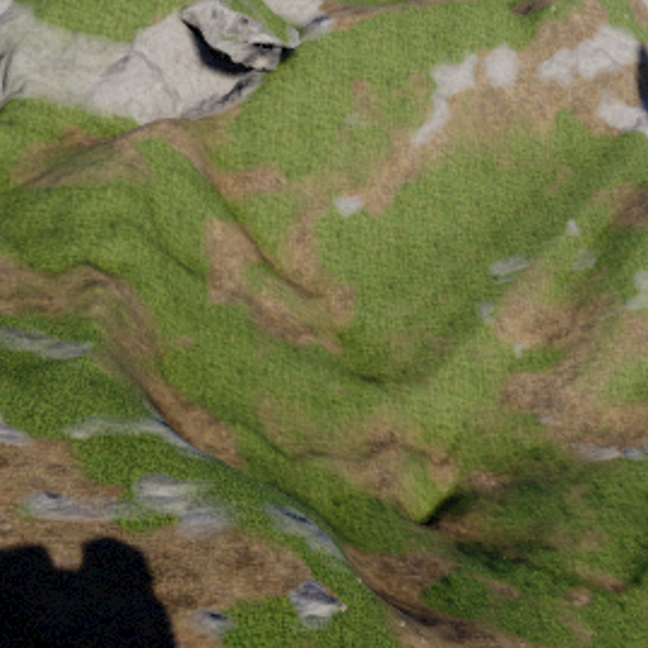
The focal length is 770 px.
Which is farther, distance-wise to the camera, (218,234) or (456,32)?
(456,32)

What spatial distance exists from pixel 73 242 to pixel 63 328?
24.4 ft

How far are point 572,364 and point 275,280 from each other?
62.3ft

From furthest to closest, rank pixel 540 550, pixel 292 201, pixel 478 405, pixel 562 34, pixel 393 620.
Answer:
pixel 562 34, pixel 292 201, pixel 478 405, pixel 540 550, pixel 393 620

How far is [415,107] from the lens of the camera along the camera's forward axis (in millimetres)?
58472

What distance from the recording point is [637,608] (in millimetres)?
31595

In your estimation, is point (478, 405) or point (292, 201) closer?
point (478, 405)

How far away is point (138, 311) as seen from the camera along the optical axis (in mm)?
39664

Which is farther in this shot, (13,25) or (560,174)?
(560,174)

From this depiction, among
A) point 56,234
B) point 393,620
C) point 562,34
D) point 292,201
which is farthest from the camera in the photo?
point 562,34

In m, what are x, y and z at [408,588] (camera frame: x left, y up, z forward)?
(-3.53, -11.15, 30.84)

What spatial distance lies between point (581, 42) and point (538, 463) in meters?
38.3

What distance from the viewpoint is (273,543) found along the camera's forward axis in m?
26.5

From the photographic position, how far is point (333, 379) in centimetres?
4392

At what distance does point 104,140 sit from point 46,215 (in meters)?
8.91

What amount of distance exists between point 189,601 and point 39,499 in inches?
243

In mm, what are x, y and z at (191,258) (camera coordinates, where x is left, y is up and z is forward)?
(7131, 3204, 45932)

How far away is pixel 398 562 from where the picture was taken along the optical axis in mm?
32754

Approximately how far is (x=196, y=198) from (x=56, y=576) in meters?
29.5

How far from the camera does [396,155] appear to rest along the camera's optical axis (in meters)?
56.9

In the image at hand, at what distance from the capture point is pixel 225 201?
52000 mm

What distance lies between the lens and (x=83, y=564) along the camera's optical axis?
23526 mm

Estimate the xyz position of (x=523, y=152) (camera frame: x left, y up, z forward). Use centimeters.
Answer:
(-1529, 1243, 6006)
